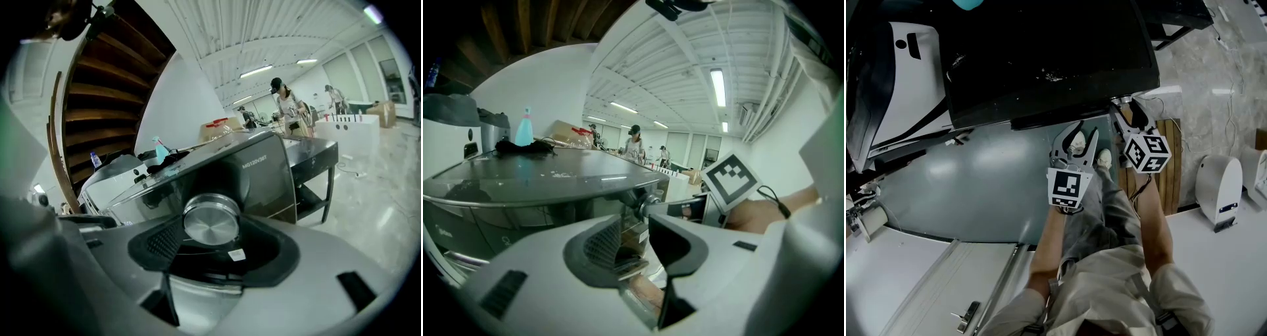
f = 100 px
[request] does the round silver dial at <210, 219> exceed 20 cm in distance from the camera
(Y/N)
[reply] N
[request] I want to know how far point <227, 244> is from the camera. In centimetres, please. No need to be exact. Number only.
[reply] 12
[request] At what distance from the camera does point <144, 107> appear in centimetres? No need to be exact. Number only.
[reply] 136
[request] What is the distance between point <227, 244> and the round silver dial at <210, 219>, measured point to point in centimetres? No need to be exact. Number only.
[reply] 7
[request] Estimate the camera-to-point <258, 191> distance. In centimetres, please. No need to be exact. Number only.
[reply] 10
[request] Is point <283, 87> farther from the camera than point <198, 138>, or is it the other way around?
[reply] point <198, 138>
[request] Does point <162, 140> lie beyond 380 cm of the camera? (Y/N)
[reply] N
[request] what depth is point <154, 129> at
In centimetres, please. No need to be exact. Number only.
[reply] 151
